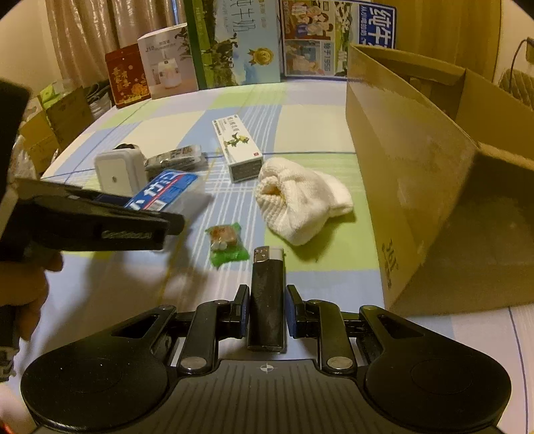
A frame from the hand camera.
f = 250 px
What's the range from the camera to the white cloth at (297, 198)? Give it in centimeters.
It's 17.1 cm away.

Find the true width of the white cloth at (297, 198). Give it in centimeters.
Roughly 6.3 cm.

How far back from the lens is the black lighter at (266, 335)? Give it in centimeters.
About 12.2 cm from the camera.

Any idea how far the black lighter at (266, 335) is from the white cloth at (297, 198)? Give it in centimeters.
They're about 9.4 cm apart.

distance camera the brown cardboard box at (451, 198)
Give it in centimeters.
Depth: 7.7 cm.

